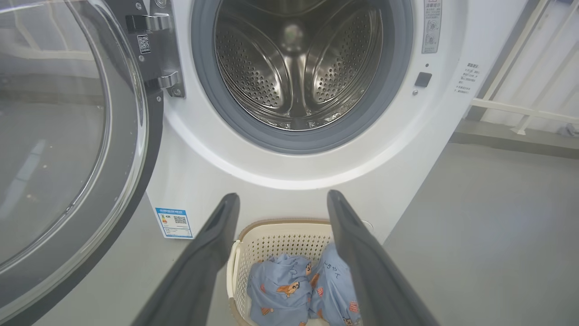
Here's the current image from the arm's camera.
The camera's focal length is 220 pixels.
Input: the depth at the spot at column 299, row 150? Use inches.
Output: About 16.6 in.
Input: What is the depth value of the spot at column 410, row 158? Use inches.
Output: About 16.5 in.
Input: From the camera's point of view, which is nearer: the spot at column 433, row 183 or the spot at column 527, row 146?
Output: The spot at column 433, row 183.
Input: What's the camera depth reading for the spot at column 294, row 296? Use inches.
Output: About 16.5 in.
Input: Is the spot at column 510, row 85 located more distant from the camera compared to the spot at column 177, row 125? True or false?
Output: True.
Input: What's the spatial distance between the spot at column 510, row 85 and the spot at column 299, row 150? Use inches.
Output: About 58.0 in.
